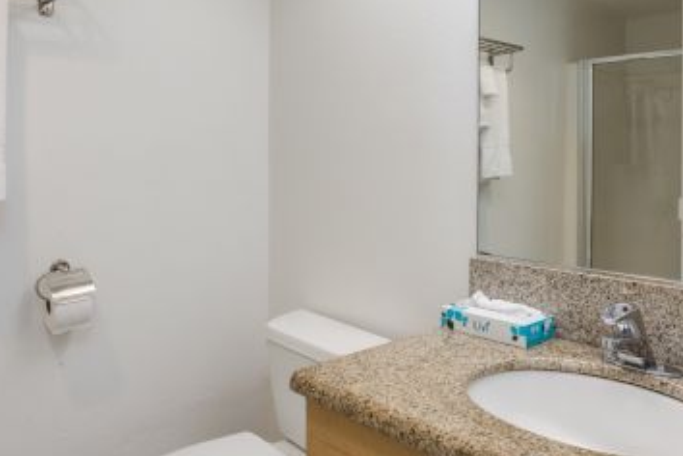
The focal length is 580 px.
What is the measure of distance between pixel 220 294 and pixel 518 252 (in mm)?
1078

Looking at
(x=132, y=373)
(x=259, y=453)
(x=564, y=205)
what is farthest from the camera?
(x=132, y=373)

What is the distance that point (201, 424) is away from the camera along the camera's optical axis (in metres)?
2.06

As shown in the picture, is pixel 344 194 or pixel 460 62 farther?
pixel 344 194

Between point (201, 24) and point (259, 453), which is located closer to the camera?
point (259, 453)

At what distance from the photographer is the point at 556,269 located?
1309 mm

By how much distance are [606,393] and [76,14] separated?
164 centimetres

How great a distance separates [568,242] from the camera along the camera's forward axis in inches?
51.5

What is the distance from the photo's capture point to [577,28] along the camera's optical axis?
127cm

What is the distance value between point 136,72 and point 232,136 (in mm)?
394

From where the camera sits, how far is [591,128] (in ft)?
4.27

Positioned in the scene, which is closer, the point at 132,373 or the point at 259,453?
the point at 259,453

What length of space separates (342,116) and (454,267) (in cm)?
60

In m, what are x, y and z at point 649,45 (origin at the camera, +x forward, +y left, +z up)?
(1.14, -0.62, 0.37)

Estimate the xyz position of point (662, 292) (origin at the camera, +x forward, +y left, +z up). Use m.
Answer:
(1.14, -0.61, -0.12)

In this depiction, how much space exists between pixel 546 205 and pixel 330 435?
715 millimetres

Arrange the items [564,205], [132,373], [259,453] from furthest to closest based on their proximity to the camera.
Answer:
[132,373]
[259,453]
[564,205]

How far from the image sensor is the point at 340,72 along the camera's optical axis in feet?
5.90

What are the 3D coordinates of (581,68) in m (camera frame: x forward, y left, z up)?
(1.28, -0.54, 0.36)

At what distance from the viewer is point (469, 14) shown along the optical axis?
1.42 metres

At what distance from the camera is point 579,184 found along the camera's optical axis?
1.33 m

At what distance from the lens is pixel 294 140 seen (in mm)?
2012

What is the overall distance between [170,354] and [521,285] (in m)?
1.17
